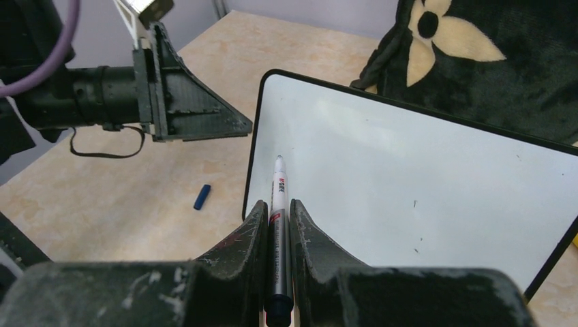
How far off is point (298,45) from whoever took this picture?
about 27.0 inches

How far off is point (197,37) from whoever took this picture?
about 30.1 inches

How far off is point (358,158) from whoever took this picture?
about 11.4 inches

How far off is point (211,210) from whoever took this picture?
about 17.4 inches

